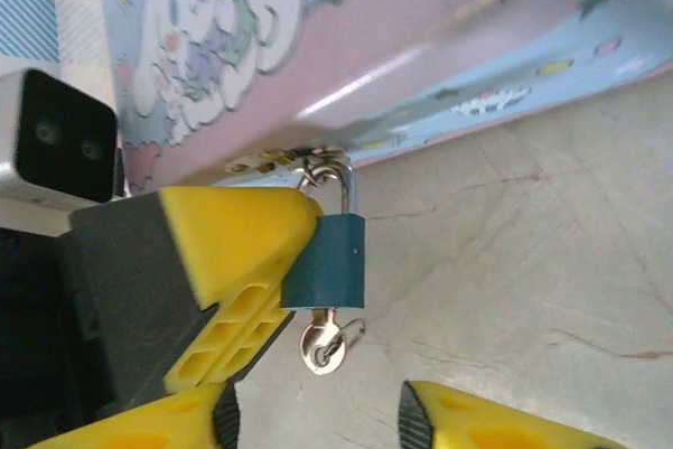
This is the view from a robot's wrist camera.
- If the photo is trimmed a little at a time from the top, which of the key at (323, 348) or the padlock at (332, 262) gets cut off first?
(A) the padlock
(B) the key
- A
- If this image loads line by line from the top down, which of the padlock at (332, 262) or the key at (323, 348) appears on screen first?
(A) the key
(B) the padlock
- B
